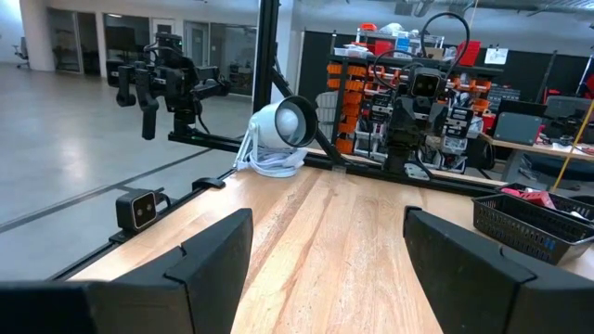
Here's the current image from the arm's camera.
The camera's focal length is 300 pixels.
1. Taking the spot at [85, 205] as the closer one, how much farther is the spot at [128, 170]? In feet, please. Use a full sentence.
The depth of the spot at [128, 170] exceeds that of the spot at [85, 205] by 1.8 ft.
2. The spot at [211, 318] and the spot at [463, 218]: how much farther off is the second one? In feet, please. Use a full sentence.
From the viewpoint, the spot at [463, 218] is farther than the spot at [211, 318] by approximately 1.6 ft.
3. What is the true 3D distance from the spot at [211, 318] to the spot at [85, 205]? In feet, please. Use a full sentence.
The real-world distance between the spot at [211, 318] and the spot at [85, 205] is approximately 7.7 ft.
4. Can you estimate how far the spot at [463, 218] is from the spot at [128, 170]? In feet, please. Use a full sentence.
From the spot at [128, 170] to the spot at [463, 218] it is 8.6 ft.
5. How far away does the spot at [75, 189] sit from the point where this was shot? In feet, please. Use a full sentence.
In this image, the depth of the spot at [75, 189] is roughly 6.9 ft.
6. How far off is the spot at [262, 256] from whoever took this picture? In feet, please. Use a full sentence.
The spot at [262, 256] lies at roughly 1.2 ft from the camera.
